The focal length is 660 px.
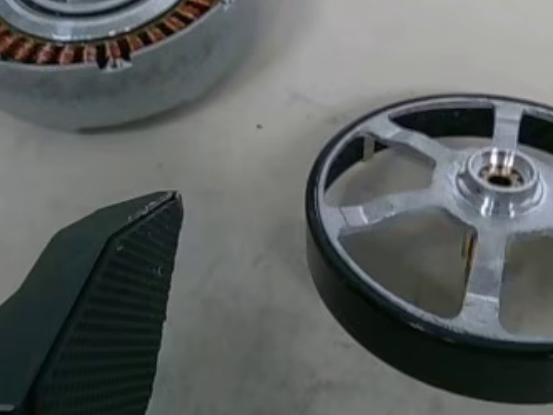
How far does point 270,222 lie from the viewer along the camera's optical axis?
0.554ft

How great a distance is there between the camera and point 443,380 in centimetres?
12.9

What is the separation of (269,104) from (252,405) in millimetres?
83

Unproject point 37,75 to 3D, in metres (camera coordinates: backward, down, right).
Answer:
(-0.166, -0.033, -0.059)

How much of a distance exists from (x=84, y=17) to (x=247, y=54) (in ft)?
0.158

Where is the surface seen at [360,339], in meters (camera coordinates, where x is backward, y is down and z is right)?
(-0.138, 0.027, 0.018)

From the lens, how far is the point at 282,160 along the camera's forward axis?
7.01 inches

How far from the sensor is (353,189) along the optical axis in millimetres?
170

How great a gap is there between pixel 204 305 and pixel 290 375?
2.6 centimetres

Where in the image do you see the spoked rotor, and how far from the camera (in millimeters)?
(493, 234), 136 millimeters

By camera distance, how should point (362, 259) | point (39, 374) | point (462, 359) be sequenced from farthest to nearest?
point (362, 259), point (462, 359), point (39, 374)

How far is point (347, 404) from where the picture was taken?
0.147 metres

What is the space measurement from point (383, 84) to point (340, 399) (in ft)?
0.294

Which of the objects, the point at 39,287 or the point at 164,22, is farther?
the point at 164,22

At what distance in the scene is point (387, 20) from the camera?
203 mm

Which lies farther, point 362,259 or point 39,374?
point 362,259

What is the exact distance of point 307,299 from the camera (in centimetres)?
15.9

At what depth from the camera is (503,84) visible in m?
0.187
